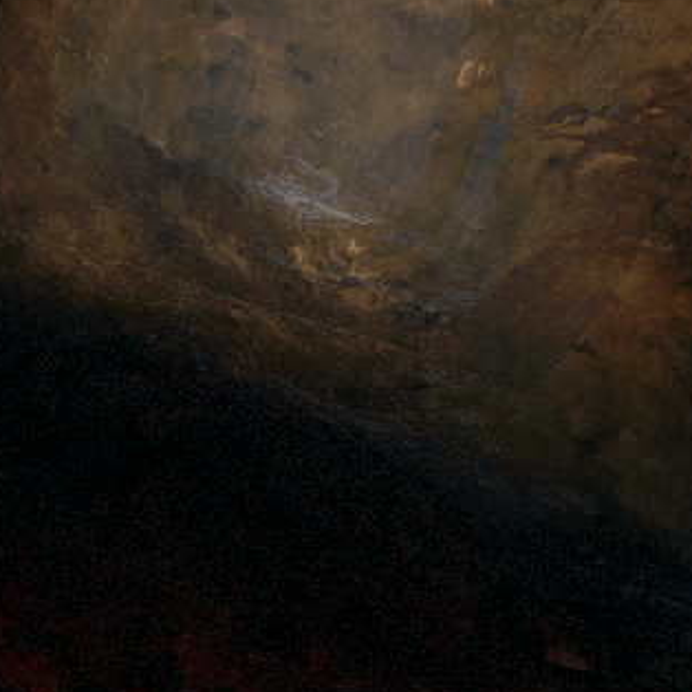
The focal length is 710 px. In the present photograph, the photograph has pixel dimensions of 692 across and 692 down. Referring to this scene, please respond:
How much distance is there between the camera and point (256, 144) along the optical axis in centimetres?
1122

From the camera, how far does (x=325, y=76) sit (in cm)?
1377

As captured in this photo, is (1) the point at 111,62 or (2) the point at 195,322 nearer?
(2) the point at 195,322

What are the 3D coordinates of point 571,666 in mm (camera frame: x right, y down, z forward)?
(941, 1308, 3379)

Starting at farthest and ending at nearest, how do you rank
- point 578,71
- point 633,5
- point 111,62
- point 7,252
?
point 111,62
point 578,71
point 633,5
point 7,252

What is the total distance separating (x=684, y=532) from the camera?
4.52 m

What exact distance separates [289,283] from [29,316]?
2701 millimetres

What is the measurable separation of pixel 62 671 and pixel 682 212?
14.6 ft

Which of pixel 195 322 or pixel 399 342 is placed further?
pixel 399 342

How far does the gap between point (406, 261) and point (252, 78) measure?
25.9 ft

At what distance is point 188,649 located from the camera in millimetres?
2861

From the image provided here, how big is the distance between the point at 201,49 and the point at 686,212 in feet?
31.1

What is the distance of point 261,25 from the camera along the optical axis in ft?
44.3

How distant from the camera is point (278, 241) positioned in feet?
24.0

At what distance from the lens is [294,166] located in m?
10.9

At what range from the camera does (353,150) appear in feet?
48.0

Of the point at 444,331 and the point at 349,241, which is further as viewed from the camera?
the point at 349,241

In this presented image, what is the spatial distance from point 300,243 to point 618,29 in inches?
148

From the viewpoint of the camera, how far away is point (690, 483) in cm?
453

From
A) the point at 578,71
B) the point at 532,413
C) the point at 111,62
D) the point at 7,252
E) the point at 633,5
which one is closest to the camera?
the point at 7,252

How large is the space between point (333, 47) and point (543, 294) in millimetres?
9307

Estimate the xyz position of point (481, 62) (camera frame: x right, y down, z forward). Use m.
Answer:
(1.86, -3.90, 9.24)

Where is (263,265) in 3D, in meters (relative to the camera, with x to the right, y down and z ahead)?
(-0.78, -0.78, 6.51)
